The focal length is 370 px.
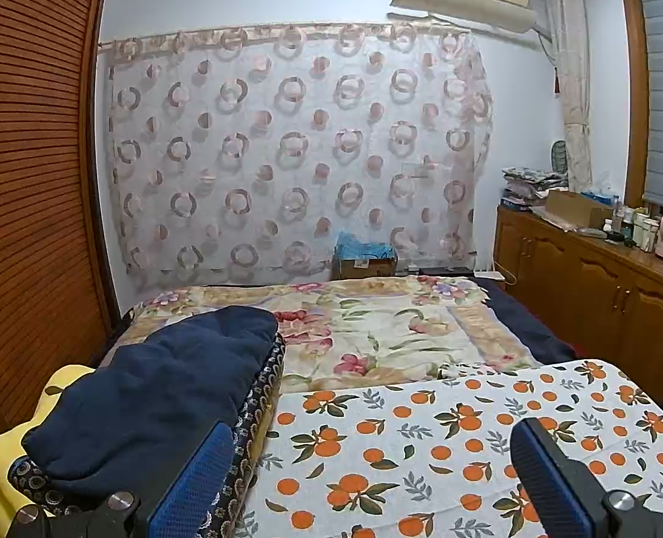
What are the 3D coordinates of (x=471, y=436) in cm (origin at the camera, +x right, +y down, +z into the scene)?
(14.6, 17.5, 34.6)

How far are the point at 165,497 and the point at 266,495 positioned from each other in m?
0.268

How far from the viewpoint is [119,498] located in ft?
0.210

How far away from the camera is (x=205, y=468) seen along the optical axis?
0.281 feet

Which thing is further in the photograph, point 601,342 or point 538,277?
point 538,277

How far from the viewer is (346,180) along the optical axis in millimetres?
2052

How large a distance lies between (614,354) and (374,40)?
1.993 m

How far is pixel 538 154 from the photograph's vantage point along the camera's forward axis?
2.073 m

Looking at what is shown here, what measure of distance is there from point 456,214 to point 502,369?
142.5 centimetres

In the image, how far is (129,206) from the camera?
6.334ft

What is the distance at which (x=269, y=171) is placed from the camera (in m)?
1.988

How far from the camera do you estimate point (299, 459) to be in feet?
1.086

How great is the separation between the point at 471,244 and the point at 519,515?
210.4 cm

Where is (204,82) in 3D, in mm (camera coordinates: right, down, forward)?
(-700, -1030, 1778)

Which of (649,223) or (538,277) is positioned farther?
(538,277)

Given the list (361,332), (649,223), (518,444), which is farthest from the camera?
(649,223)

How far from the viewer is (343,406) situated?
405 mm
